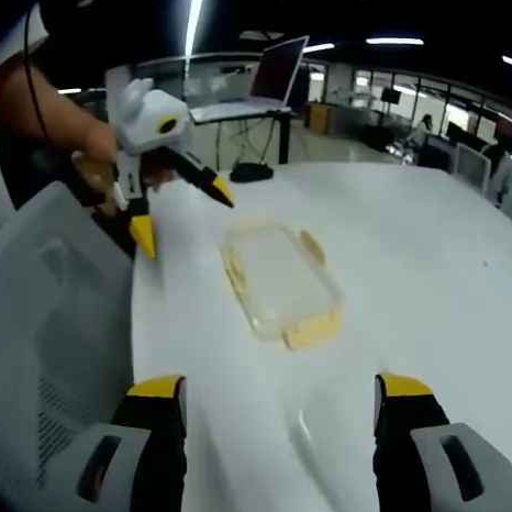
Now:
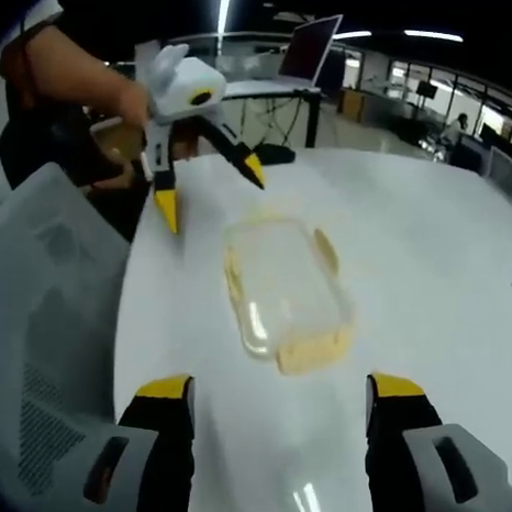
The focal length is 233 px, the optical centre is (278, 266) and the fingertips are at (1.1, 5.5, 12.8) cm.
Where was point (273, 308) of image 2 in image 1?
[272, 296]
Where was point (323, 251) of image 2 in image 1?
[310, 248]
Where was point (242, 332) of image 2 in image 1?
[248, 317]
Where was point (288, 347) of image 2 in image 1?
[293, 328]
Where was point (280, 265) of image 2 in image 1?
[274, 262]
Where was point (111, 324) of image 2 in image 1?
[125, 331]
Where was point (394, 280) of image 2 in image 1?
[375, 268]
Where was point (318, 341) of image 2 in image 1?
[316, 319]
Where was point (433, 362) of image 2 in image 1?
[420, 333]
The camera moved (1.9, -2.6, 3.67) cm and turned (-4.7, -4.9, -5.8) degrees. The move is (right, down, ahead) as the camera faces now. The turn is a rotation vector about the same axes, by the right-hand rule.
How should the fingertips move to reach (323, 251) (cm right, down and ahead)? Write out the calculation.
In image 1: (310, 248)
Lens distortion: small
Without the rotation = (310, 248) rotated by (4.7, 4.9, 5.8) degrees = (334, 233)
Disparity in y = 233 - 251 = -18 px
Pixels from centre = 233 - 266 = -33 px
Depth = (focal length * move down - pixels from centre * move ahead) / disparity = (233 * (-2.6) - (-33) * 3.67) / (-18) = (-605.8 - (-121.11)) / (-18) = -484.69 / (-18) = 26.9 cm
Right of the camera = (x - centre x) * depth / focal length = (323 - 278) * 26.9 / 233 = 5.2 cm
Down from the camera = (y - centre y) * depth / focal length = (251 - 266) * 26.9 / 233 = -1.7 cm
Offset = (right, down, depth) - fingertips = (5.2, -1.7, 26.9) - (1.1, 5.5, 12.8) = (4.1, -7.2, 14.1) cm
Is that point where the fingertips would close? no
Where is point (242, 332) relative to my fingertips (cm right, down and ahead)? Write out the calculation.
In image 1: (248, 317)
Lens distortion: small
Without the rotation = (248, 317) rotated by (4.7, 4.9, 5.8) degrees = (264, 295)
Disparity in y = 295 - 332 = -37 px
Pixels from centre = 295 - 266 = 29 px
Depth = (focal length * move down - pixels from centre * move ahead) / disparity = (233 * (-2.6) - 29 * 3.67) / (-37) = (-605.8 - 106.43) / (-37) = -712.23 / (-37) = 19.2 cm
Right of the camera: about -3.1 cm
Down from the camera: about 5.6 cm
Offset = (right, down, depth) - fingertips = (-3.1, 5.6, 19.2) - (1.1, 5.5, 12.8) = (-4.2, 0.1, 6.4) cm
Is that point where the fingertips would close? no
